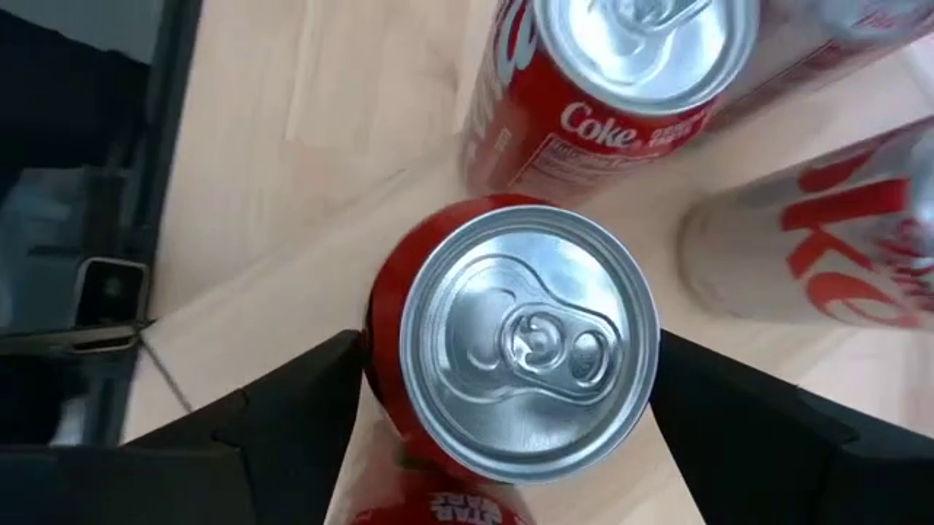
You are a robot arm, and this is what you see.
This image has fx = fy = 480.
Would a 3 cm slot accommodate the silver can lid located at 530,336 widthwise? no
